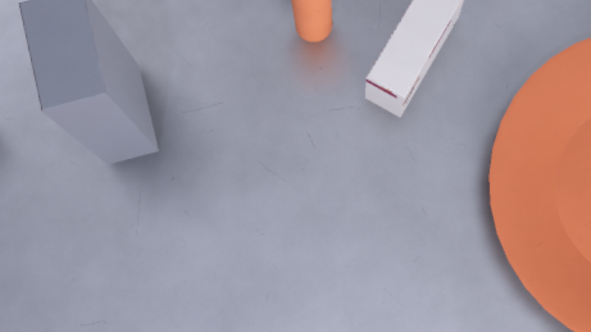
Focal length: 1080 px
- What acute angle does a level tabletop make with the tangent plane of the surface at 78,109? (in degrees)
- 90°
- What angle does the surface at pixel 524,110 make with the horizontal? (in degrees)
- 28°
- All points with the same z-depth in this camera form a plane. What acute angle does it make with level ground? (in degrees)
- 10°
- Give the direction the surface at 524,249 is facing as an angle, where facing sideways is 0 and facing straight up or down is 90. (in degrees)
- 62°
